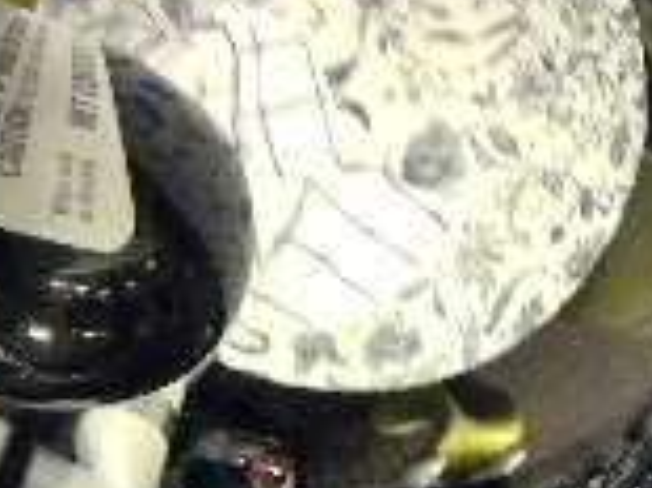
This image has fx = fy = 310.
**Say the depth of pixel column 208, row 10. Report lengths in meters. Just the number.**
0.24

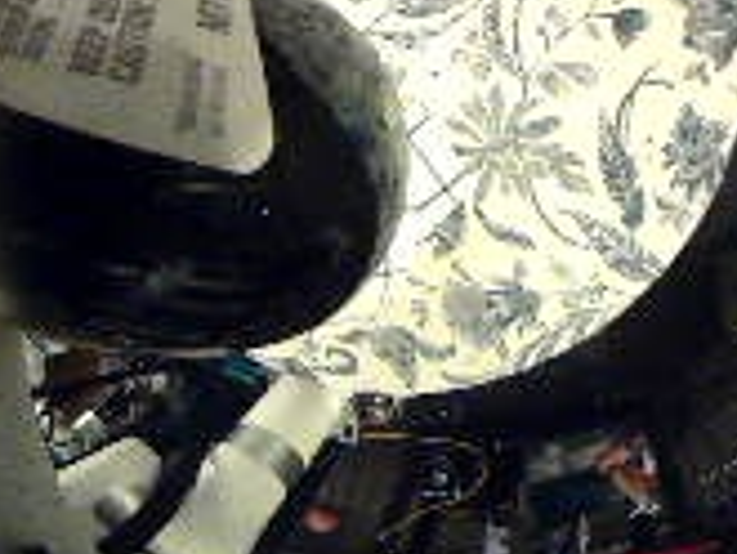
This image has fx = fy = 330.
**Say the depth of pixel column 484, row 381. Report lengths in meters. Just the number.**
0.37

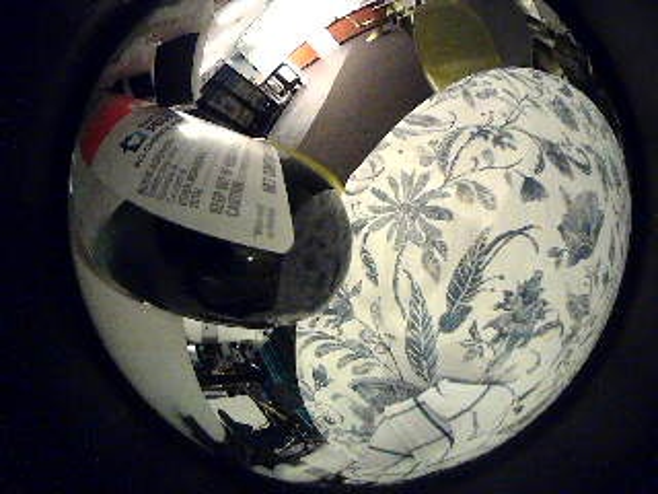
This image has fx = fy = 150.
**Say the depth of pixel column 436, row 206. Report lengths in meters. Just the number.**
0.16

